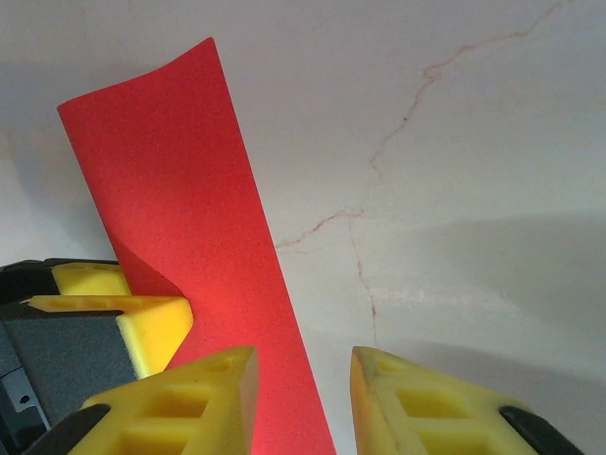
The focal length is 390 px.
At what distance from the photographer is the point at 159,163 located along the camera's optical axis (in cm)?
17.6

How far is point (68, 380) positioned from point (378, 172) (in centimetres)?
13.7

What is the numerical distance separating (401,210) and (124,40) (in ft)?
0.45

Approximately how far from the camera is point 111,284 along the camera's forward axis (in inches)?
8.20

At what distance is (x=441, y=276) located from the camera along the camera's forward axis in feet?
0.37

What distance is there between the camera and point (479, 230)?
0.10 m

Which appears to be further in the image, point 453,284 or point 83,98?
point 83,98

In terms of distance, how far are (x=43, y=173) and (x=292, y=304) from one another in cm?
21.3

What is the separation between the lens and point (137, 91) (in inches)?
6.62

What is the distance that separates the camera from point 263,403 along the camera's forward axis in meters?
0.19

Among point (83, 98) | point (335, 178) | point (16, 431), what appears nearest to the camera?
point (335, 178)

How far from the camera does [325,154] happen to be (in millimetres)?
122

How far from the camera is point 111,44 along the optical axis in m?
0.17

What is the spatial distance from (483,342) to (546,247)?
0.03m

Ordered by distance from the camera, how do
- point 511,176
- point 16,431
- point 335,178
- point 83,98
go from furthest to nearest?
1. point 83,98
2. point 16,431
3. point 335,178
4. point 511,176

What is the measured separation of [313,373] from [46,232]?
250 mm

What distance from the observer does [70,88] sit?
0.20 metres

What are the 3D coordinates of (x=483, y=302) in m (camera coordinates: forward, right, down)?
(0.108, 0.051, 0.021)

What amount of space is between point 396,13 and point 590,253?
74mm

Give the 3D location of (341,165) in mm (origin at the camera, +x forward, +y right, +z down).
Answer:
(120, 12, -19)

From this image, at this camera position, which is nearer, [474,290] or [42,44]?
[474,290]

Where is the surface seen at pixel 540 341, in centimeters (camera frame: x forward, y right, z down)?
(10.2, 6.3, 3.0)

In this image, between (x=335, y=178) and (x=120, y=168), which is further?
(x=120, y=168)
